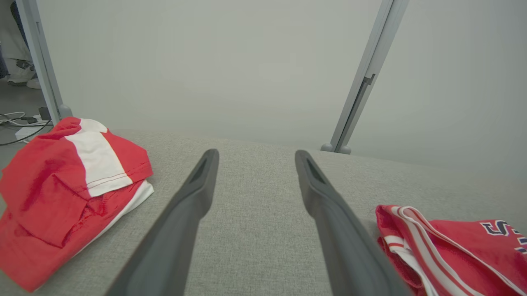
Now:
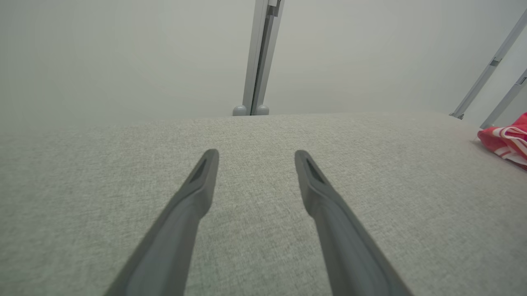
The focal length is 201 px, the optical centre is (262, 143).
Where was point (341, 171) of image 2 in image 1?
[399, 194]
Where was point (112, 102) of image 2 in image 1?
[247, 126]
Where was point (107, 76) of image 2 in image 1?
[251, 110]
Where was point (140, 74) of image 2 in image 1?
[269, 111]
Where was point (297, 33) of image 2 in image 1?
[385, 98]
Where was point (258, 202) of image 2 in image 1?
[350, 193]
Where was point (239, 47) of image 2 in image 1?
[337, 102]
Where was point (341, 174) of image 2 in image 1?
[399, 196]
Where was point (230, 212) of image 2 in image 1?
[337, 193]
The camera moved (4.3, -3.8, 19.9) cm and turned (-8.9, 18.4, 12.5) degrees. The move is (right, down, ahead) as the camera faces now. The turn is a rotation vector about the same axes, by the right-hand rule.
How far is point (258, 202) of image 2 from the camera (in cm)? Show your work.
Match in image 1: (350, 193)
Lens distortion: small
Corrected for the turn = (350, 193) rotated by (8.9, -18.4, -12.5) degrees = (284, 147)
Disparity in y = 147 - 202 = -55 px
Pixels from centre = 147 - 143 = 4 px
Depth = (focal length * move down - pixels from centre * move ahead) / disparity = (201 * (-3.8) - 4 * 19.9) / (-55) = (-763.8 - 79.6) / (-55) = -843.4 / (-55) = 15.3 cm
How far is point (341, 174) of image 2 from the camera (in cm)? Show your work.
Match in image 1: (399, 196)
Lens distortion: small
Corrected for the turn = (399, 196) rotated by (8.9, -18.4, -12.5) degrees = (322, 139)
Disparity in y = 139 - 174 = -35 px
Pixels from centre = 139 - 143 = -4 px
Depth = (focal length * move down - pixels from centre * move ahead) / disparity = (201 * (-3.8) - (-4) * 19.9) / (-35) = (-763.8 - (-79.6)) / (-35) = -684.2 / (-35) = 19.5 cm
